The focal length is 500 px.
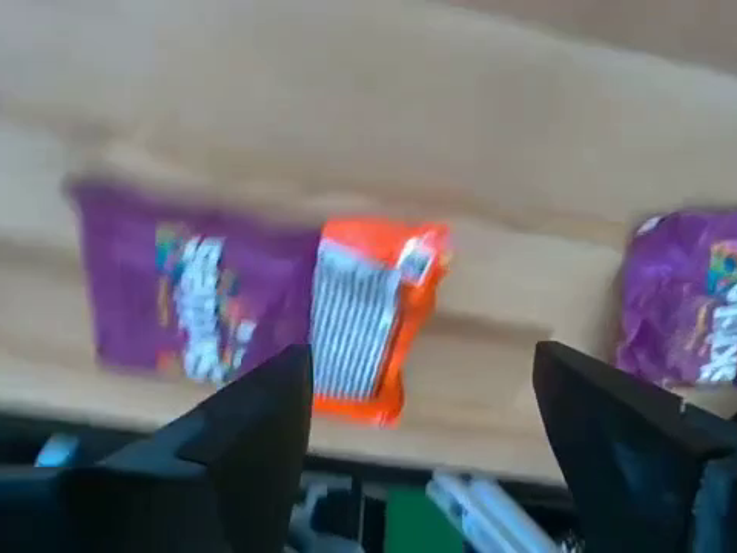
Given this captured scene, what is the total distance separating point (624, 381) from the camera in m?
0.083

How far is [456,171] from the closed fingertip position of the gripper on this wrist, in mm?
57

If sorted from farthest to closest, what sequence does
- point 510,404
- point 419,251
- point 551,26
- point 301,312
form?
point 510,404, point 301,312, point 419,251, point 551,26

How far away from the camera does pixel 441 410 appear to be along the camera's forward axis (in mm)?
208

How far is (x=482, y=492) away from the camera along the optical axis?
0.744ft

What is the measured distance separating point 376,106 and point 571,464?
0.093 m

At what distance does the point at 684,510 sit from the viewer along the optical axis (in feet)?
0.199

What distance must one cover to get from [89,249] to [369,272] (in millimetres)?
90

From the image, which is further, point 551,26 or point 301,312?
point 301,312

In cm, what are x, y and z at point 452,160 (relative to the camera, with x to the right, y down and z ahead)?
(2.3, -3.2, 13.6)

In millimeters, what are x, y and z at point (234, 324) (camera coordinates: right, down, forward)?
(-46, 17, 175)

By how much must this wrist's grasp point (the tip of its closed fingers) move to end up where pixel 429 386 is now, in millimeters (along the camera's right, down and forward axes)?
(10, 25, 90)

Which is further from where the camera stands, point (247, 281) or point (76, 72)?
point (247, 281)

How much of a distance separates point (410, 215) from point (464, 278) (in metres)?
0.030

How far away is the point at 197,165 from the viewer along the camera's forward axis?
0.464ft

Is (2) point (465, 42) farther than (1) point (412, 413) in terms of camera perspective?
No

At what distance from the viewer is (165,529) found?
0.158ft

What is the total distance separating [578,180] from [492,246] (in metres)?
0.031

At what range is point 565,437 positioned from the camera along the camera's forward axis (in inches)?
3.54

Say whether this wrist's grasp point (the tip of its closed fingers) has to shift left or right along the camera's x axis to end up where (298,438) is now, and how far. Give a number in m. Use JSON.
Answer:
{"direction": "left", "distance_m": 0.028}

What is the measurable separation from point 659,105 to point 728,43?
0.061 feet

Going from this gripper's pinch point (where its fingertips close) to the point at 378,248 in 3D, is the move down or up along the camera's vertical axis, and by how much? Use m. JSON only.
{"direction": "up", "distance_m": 0.027}

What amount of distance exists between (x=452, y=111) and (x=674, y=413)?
8.8 centimetres

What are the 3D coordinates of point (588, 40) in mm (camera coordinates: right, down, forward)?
(52, -55, 115)

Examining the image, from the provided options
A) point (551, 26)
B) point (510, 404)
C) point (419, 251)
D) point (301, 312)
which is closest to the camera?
point (551, 26)

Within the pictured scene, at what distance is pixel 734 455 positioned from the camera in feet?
0.190

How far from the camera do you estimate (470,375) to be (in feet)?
0.634
